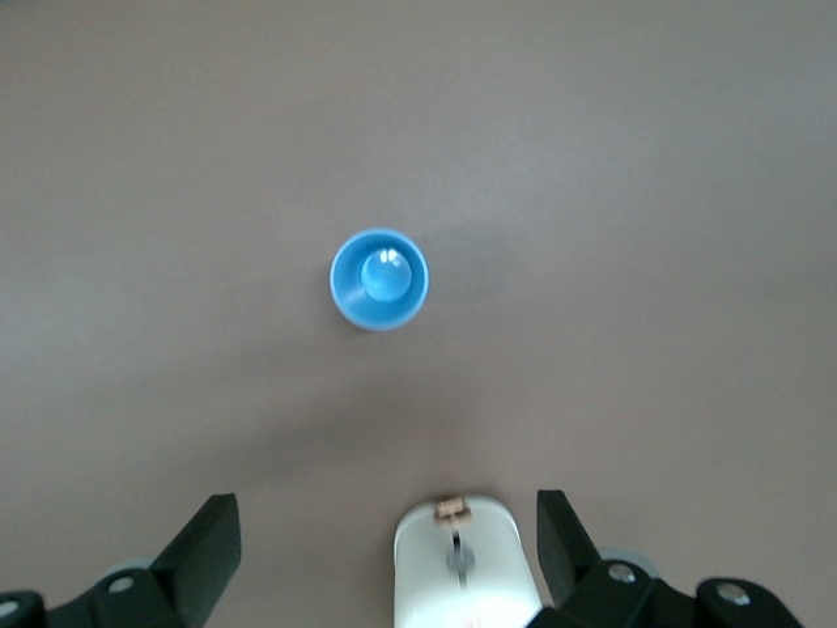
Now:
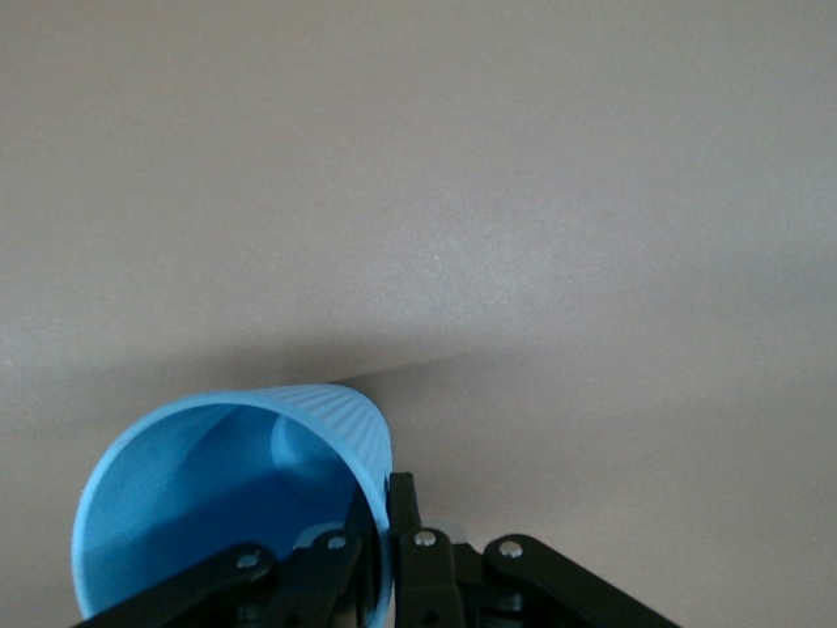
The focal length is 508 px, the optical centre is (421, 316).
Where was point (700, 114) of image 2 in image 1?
[550, 97]
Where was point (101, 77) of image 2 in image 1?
[278, 114]
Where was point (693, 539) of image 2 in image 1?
[563, 294]
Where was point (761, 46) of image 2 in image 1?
[577, 60]
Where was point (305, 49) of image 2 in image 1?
[365, 89]
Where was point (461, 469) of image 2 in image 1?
[455, 272]
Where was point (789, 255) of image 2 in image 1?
[597, 159]
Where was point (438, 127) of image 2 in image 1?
[429, 118]
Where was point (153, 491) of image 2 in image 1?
[342, 269]
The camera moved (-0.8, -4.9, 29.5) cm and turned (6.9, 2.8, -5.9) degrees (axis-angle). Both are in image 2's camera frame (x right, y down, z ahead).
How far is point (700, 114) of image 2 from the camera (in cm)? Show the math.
Same point in image 1: (550, 97)
Lens distortion: small
Corrected for the turn = (550, 97) rotated by (-6.9, -2.8, 5.9) degrees = (537, 180)
Disparity in x = 537 - 700 = -163 px
Pixels from centre = 537 - 421 = 116 px
Depth = (focal length * move right - pixels from centre * move ahead) / disparity = (508 * (-0.8) - 116 * 29.5) / (-163) = (-406.4 - 3422) / (-163) = -3828.4 / (-163) = 23.5 cm
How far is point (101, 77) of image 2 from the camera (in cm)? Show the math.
Same point in image 1: (278, 114)
Lens distortion: small
Corrected for the turn = (278, 114) rotated by (-6.9, -2.8, 5.9) degrees = (275, 165)
Disparity in x = 275 - 101 = 174 px
Pixels from centre = 275 - 421 = -146 px
Depth = (focal length * move right - pixels from centre * move ahead) / disparity = (508 * (-0.8) - (-146) * 29.5) / 174 = (-406.4 - (-4307)) / 174 = 3900.6 / 174 = 22.4 cm
